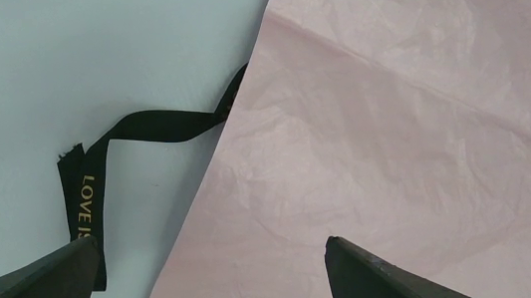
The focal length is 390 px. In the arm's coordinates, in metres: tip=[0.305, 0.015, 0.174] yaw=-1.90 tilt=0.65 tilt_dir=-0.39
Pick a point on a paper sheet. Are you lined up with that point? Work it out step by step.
Paper sheet: at (377, 132)
Spot straight below the gripper: (203, 174)
Gap right in the image ≈ 0.134 m
Gap up in the image ≈ 0.031 m
Image right, in the arm's axes = (cos(yaw), sin(yaw)) = (cos(-1.90), sin(-1.90)) = (-0.323, -0.946)
Image up, in the arm's axes = (-sin(yaw), cos(yaw)) = (0.946, -0.323)
Move = gap right × image right + gap up × image up = 0.134 × (-0.323, -0.946) + 0.031 × (0.946, -0.323) = (-0.014, -0.137) m
Goal = tip + move = (0.305, 0.015) + (-0.014, -0.137) = (0.291, -0.122) m
Length of the move = √((-0.014)² + (-0.137)²) = 0.138 m
Lined up (within 0.02 m)? 0.138 ≥ 0.02, so no
